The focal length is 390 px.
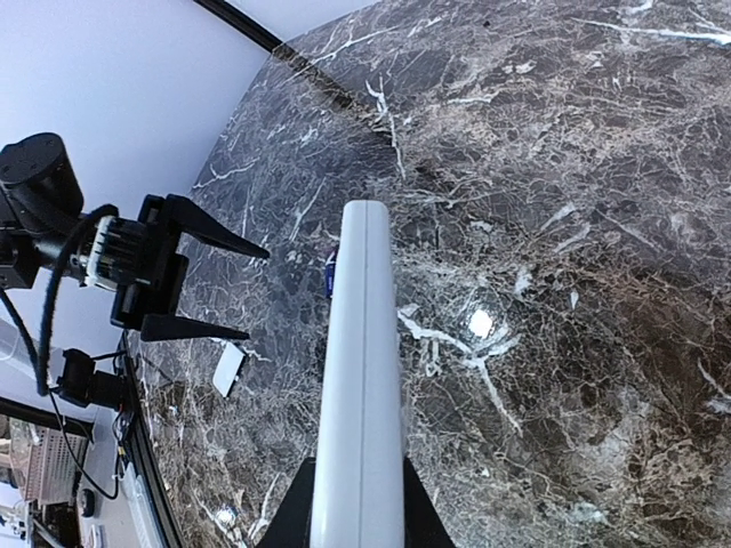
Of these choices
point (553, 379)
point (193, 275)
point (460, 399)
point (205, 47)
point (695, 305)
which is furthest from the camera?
point (205, 47)

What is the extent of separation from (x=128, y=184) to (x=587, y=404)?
82.9 cm

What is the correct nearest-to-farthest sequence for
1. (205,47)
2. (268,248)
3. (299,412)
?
1. (299,412)
2. (268,248)
3. (205,47)

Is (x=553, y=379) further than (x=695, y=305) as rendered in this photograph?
Yes

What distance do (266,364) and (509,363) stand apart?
215mm

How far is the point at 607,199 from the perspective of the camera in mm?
172

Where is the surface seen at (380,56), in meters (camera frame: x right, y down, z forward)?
(0.029, -0.244, 0.390)

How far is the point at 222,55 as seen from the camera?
0.73m

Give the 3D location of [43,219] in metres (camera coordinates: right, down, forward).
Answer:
(-0.221, -0.039, 0.216)

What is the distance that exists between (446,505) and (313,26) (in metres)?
0.77

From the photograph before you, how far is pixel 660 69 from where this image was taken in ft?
0.53

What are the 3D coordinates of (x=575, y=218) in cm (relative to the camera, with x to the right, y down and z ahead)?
(11.6, -3.0, 18.3)

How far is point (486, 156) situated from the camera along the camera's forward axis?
241mm

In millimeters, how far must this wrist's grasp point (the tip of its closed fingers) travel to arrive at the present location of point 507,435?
109

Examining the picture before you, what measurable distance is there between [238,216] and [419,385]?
1.192 ft

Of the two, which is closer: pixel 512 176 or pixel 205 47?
pixel 512 176

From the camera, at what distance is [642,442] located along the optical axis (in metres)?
0.12

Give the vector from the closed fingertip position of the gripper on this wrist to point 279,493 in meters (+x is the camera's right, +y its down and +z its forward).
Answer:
(-0.058, 0.114, 0.168)

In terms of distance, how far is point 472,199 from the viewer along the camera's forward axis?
0.778 ft

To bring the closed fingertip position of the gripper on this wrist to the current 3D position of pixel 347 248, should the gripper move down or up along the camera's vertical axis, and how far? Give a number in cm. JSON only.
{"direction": "up", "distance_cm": 6.0}

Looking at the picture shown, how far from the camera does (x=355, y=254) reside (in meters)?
0.11

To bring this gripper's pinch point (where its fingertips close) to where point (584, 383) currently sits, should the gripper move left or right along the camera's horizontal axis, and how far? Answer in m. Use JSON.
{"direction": "right", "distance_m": 0.104}

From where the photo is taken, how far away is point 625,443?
129 mm

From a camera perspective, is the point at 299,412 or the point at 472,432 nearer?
the point at 472,432

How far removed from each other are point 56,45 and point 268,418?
0.80 metres

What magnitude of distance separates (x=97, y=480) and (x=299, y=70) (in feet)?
2.92

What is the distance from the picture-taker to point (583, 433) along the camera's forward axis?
144mm
